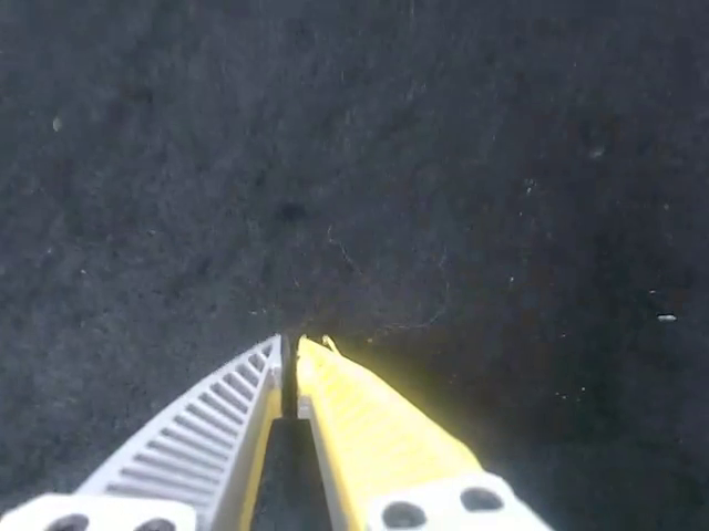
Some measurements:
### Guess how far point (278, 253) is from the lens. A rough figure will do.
132 millimeters

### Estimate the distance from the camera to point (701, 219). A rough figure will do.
142 millimeters

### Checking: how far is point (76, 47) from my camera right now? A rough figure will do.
149 millimeters

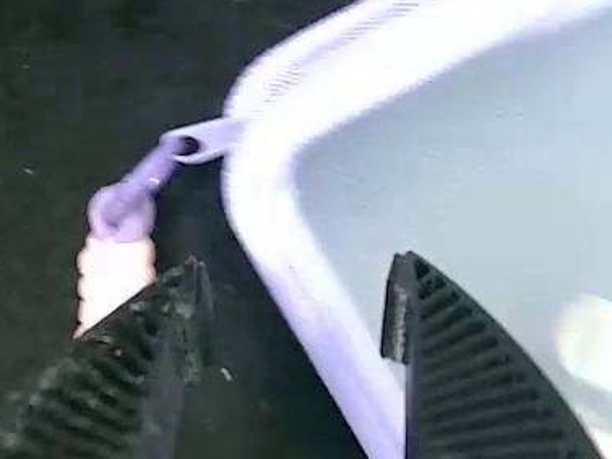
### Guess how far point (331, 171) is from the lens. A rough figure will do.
165 millimeters

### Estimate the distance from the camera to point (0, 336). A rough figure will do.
170 millimeters

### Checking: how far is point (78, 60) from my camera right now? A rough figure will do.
157 millimeters

